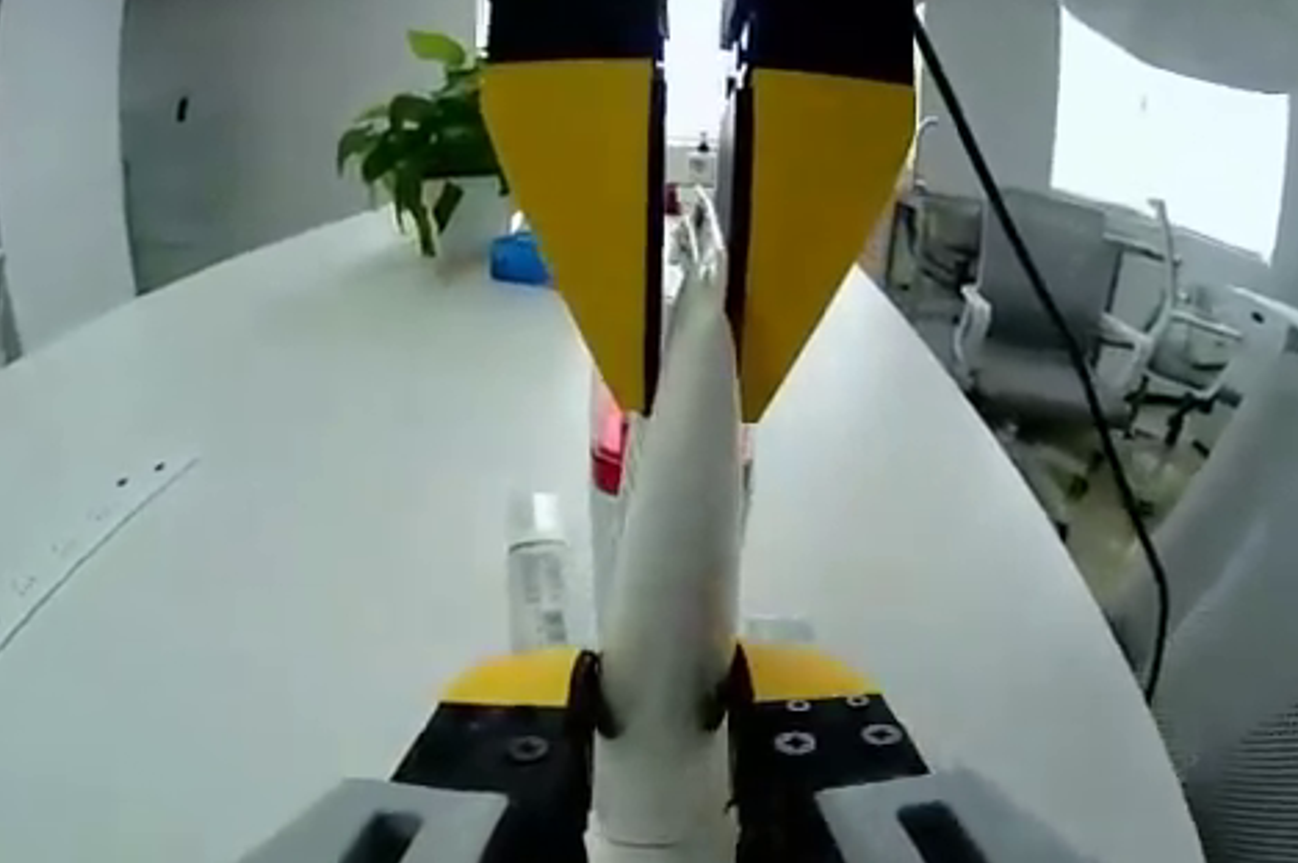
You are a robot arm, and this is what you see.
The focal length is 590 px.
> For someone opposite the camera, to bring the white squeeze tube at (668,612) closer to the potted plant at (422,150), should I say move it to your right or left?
right
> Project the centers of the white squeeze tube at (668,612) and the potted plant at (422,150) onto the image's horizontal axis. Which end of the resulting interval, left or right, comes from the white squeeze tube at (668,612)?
right
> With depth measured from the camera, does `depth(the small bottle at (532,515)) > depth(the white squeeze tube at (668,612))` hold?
yes
